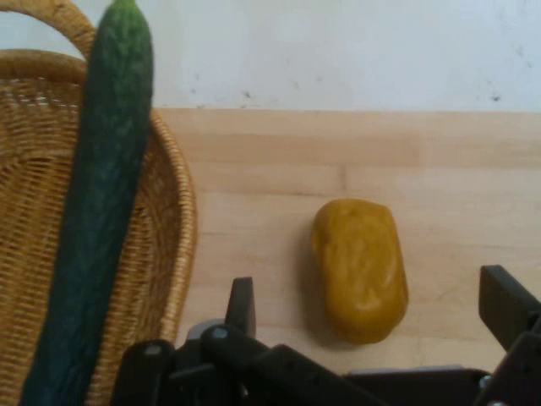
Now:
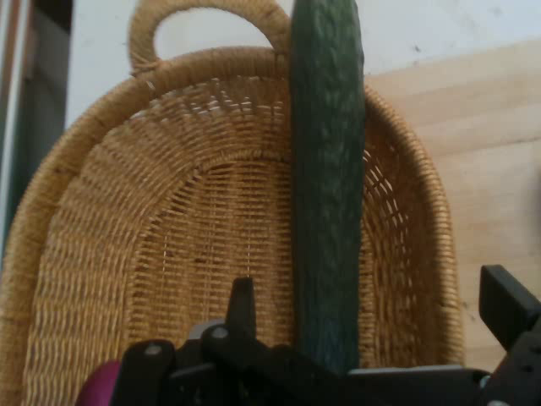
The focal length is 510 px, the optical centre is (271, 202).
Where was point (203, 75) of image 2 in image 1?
[27, 72]
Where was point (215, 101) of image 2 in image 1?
[44, 98]
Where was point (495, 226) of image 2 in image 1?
[261, 260]
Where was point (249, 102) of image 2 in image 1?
[76, 106]
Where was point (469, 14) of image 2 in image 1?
[296, 75]
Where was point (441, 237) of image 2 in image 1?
[178, 259]
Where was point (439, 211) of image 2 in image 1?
[182, 237]
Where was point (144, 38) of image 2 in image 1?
out of view
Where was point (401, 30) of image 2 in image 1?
[240, 74]
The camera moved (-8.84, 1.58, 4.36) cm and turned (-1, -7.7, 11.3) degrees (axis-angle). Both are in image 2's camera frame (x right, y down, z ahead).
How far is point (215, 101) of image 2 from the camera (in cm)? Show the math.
Same point in image 1: (44, 98)
Lens distortion: small
Without the rotation = (44, 98) rotated by (1, 7.7, -11.3) degrees = (105, 132)
Disparity in x = 105 - 215 = -110 px
Pixels from centre = 105 - 271 = -166 px
Depth = (focal length · move right - pixels from centre · move ahead) / disparity = (510 · (-8.84) - (-166) · 4.36) / (-110) = (-4508.4 - (-723.76)) / (-110) = -3784.64 / (-110) = 34.4 cm
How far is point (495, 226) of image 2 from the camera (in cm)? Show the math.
Same point in image 1: (261, 260)
Lens distortion: small
Without the rotation = (261, 260) rotated by (1, 7.7, -11.3) degrees = (340, 246)
Disparity in x = 340 - 495 = -155 px
Pixels from centre = 340 - 271 = 69 px
Depth = (focal length · move right - pixels from centre · move ahead) / disparity = (510 · (-8.84) - 69 · 4.36) / (-155) = (-4508.4 - 300.84) / (-155) = -4809.24 / (-155) = 31.0 cm
